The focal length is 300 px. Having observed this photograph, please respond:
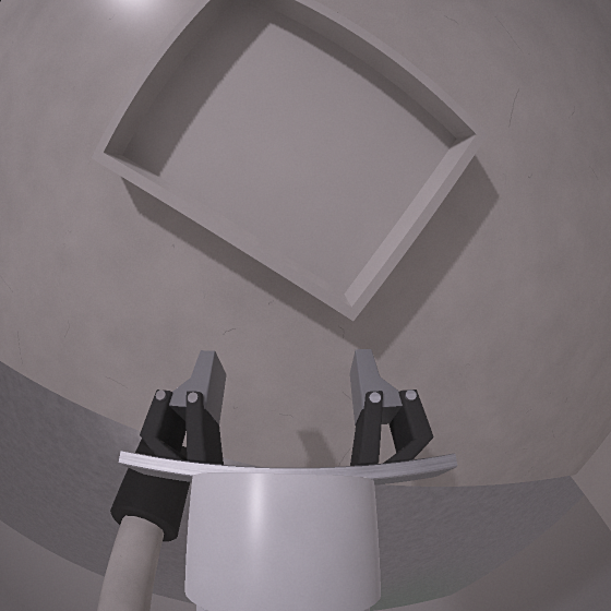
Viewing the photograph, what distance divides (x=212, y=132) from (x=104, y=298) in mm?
132

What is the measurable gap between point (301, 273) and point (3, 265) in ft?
0.82

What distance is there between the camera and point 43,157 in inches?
5.36

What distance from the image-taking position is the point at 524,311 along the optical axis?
0.675 ft

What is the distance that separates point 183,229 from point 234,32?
12.7cm

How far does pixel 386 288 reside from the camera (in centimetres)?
19.0

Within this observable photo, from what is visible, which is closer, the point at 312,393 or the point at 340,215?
the point at 340,215

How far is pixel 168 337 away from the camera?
19.2 centimetres

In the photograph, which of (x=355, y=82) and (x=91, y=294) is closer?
(x=355, y=82)

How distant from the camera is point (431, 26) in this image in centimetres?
12.5

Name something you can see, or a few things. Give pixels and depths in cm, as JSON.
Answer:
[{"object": "tray", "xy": [292, 141], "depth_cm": 15.1}]

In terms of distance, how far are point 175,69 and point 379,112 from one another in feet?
0.41

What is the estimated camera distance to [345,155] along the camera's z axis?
15.5 cm

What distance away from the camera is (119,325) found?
0.19 meters

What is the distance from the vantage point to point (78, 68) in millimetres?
116

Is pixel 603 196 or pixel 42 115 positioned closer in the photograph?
pixel 42 115

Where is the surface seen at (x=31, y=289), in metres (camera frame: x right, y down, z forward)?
(-0.218, -0.013, 0.169)

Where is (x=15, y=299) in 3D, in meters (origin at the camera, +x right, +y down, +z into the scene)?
(-0.244, -0.005, 0.170)
